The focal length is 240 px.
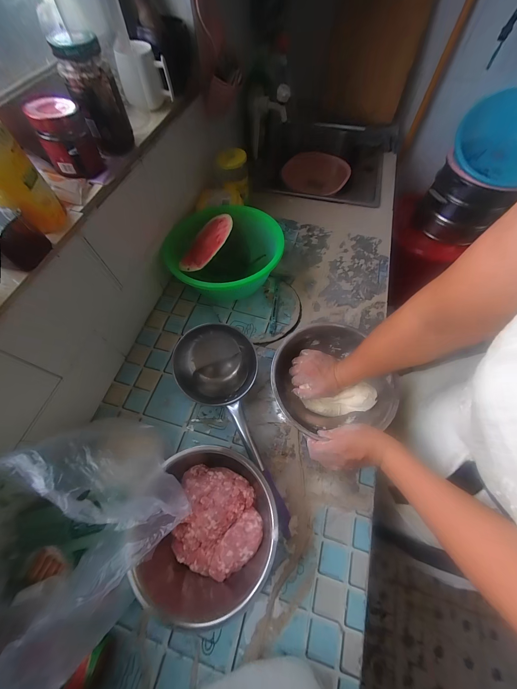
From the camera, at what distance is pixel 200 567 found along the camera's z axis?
0.392 metres

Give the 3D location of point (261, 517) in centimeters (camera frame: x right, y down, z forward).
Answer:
(0.4, 29.0, 40.9)

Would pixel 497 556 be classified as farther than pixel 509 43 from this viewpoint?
No

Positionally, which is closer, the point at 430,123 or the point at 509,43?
the point at 509,43

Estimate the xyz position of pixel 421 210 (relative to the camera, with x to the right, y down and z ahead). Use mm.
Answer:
(692, -572, 1039)

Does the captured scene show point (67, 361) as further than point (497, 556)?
Yes

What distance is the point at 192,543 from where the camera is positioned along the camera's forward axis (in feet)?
1.319

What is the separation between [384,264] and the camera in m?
0.689

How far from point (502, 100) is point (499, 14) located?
0.726ft

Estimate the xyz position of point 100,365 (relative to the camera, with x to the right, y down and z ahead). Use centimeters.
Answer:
(-30.7, 4.0, 47.3)

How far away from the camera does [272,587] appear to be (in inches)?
15.59

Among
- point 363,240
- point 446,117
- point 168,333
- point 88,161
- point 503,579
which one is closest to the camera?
point 503,579

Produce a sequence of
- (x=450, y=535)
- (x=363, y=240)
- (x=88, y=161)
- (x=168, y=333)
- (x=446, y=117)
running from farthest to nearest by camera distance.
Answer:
(x=446, y=117) → (x=363, y=240) → (x=168, y=333) → (x=88, y=161) → (x=450, y=535)

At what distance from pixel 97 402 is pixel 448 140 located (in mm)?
1667

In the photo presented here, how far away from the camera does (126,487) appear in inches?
14.10

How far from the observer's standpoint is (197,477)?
430 mm

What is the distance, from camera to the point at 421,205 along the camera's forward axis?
1.030 metres

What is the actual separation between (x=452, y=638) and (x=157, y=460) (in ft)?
4.384

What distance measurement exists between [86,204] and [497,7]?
52.55 inches

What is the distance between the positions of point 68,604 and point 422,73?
5.158 ft

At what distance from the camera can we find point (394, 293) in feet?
4.402

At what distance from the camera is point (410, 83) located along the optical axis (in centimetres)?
88.1

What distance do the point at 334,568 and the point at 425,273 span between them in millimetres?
1304
